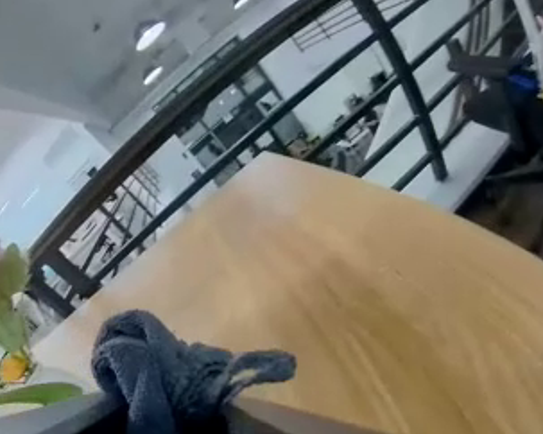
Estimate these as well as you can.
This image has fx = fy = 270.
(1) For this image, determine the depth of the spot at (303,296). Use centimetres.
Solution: 28.4 cm
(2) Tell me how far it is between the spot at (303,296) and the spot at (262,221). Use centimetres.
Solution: 19.8 cm
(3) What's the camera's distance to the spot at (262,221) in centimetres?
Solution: 46.1 cm
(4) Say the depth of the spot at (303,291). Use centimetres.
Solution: 29.0 cm
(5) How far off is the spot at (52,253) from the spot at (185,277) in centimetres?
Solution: 57.0 cm
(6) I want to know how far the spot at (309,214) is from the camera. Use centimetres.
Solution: 40.2 cm
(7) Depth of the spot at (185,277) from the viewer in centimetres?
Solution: 45.2 cm
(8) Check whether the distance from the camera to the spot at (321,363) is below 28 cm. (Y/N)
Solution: Y
